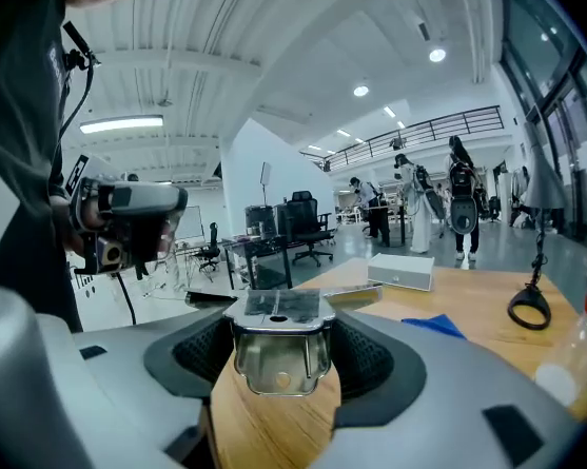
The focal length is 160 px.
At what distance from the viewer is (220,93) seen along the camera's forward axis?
1684 mm

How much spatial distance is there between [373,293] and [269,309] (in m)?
0.078

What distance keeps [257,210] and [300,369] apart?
10.479ft

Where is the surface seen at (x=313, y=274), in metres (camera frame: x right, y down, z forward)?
(0.264, 0.524, 2.045)

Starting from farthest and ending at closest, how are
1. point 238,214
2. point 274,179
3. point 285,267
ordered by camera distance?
point 274,179 → point 238,214 → point 285,267

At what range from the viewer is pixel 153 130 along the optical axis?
6.330 feet

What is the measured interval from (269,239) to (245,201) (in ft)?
6.235

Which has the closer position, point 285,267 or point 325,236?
point 285,267

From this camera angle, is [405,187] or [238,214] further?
[238,214]

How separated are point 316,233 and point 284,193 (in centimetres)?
185.2

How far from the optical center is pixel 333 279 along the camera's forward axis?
27.13 inches

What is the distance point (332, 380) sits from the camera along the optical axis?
9.10 inches

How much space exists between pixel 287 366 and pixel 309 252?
2.412 meters

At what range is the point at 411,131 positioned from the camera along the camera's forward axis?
3.889m

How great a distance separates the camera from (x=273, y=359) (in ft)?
0.212

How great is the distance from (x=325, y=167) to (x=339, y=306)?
19.347 ft

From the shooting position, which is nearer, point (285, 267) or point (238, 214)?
point (285, 267)

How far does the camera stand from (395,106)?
3.933 m

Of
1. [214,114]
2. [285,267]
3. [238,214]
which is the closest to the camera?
[285,267]

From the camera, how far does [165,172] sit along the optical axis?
3.592 meters

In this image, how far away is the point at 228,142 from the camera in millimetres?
2831

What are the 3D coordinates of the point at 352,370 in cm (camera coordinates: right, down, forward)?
(3.0, 6.7, 6.2)

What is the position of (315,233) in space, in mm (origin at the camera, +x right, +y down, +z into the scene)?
(325, -16, 2323)
